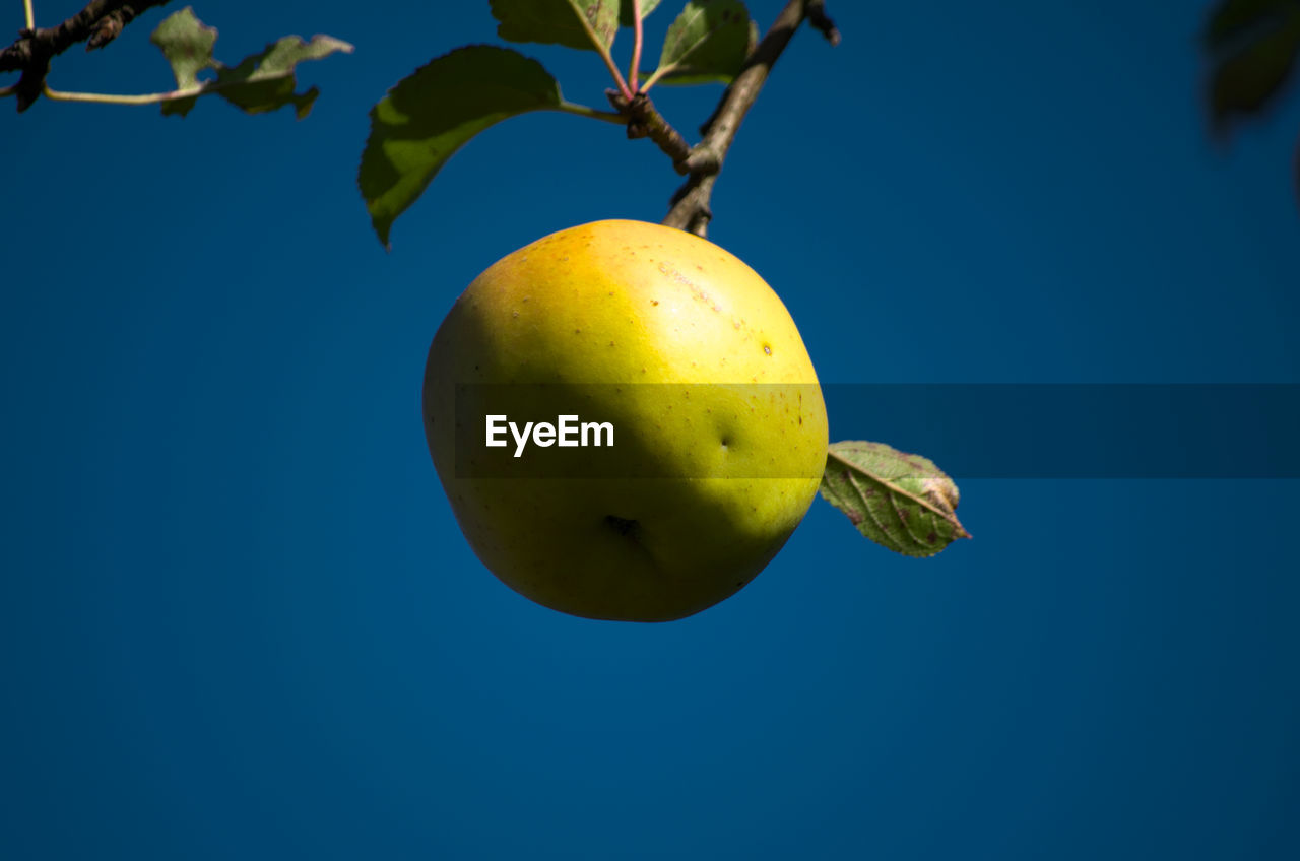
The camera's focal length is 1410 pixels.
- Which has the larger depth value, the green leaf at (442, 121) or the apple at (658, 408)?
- the green leaf
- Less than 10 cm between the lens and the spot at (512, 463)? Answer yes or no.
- no
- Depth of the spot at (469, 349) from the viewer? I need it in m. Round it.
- about 0.25 m
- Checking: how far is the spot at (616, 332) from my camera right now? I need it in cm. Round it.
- about 24 cm
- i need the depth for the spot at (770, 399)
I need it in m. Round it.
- about 0.25 m
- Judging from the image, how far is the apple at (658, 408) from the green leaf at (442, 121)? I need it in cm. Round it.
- about 9 cm
